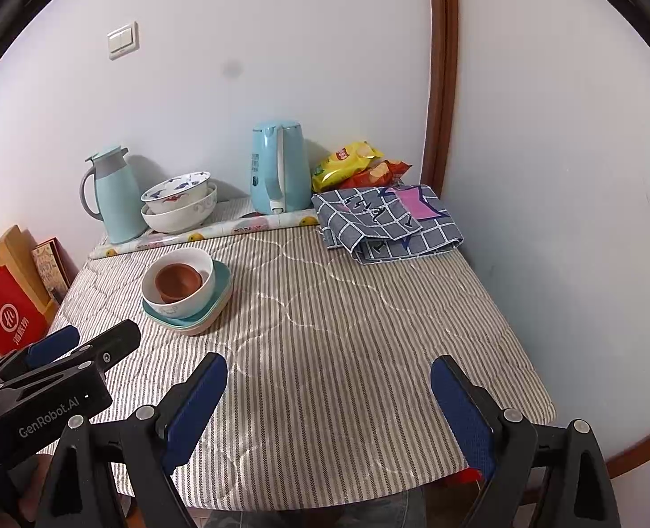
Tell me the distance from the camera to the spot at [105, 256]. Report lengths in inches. roughly 20.6 in
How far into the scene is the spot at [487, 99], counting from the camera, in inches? roughly 17.9 in
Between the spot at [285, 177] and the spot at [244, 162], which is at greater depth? the spot at [244, 162]
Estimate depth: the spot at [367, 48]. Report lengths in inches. roughly 20.7 in
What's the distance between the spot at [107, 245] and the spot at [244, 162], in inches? roughly 16.9 in
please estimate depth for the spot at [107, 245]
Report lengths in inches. roughly 21.8 in
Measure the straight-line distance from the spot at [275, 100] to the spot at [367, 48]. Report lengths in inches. roughly 10.7 in
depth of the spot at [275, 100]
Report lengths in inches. roughly 22.9 in
